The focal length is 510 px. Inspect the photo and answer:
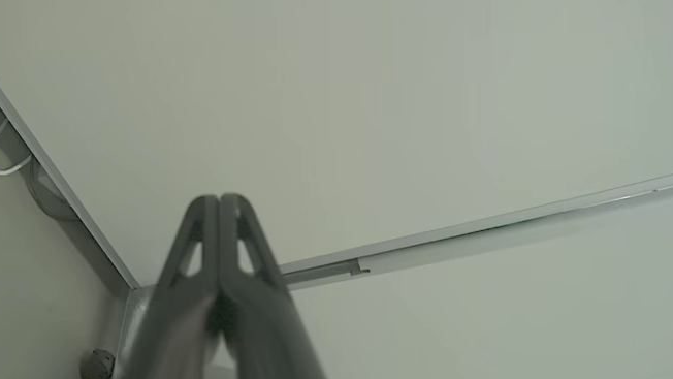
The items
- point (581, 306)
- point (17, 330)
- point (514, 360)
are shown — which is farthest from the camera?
point (514, 360)

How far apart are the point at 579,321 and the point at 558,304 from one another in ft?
0.250

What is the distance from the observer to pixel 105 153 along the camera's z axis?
2.434 feet

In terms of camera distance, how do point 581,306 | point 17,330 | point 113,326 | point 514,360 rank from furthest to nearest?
point 514,360 > point 581,306 > point 113,326 > point 17,330

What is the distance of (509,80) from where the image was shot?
747mm

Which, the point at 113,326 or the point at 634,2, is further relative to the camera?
the point at 113,326

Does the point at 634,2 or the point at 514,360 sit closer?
the point at 634,2

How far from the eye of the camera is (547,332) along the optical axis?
109.7 centimetres

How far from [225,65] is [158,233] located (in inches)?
13.65

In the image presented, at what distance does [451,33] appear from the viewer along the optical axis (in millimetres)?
696

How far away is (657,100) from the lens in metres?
0.794

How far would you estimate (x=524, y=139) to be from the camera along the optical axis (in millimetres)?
813

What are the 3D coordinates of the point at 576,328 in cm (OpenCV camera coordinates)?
(46.4, 27.4, 109.8)

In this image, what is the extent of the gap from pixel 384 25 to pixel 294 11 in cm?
11.9

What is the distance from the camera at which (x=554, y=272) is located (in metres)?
0.994

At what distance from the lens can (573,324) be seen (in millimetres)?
1089

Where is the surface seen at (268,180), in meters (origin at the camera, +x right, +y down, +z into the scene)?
(-0.107, -0.015, 0.808)

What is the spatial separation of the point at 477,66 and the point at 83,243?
74.2 cm

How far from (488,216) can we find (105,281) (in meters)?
0.716

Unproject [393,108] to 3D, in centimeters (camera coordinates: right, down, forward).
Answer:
(8.1, -11.7, 75.5)

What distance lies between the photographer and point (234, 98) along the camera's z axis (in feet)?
2.334

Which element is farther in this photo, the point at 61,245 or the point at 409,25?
the point at 61,245

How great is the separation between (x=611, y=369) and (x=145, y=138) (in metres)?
1.079
